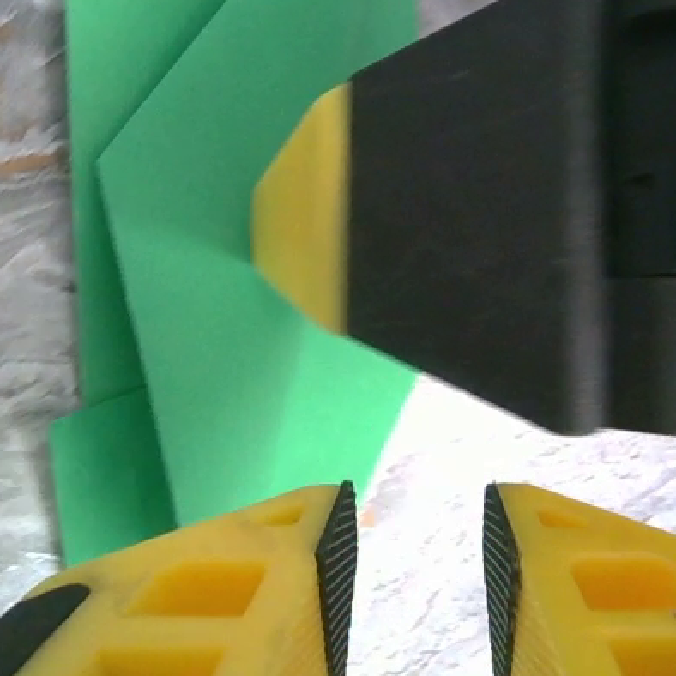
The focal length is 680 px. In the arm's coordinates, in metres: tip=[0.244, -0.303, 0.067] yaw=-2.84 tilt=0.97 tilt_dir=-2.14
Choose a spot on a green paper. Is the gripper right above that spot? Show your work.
Green paper: at (105, 458)
Spot straight below the gripper: (211, 470)
Offset right in the image ~ -0.021 m
Offset up in the image ~ 0.004 m
Image right, in the arm's axes = (cos(yaw), sin(yaw)) = (cos(-2.84), sin(-2.84)) = (-0.955, -0.297)
Image up, in the arm's axes = (-sin(yaw), cos(yaw)) = (0.297, -0.955)
Move = offset right * image right + offset up * image up = -0.021 * (-0.955, -0.297) + 0.004 * (0.297, -0.955) = (0.021, 0.002) m
Target = tip + move = (0.244, -0.303) + (0.021, 0.002) = (0.265, -0.301) m
Length of the move = sqrt(0.021**2 + 0.002**2) = 0.021 m
Lined up (within 0.02 m)? 0.021 >= 0.02, so no
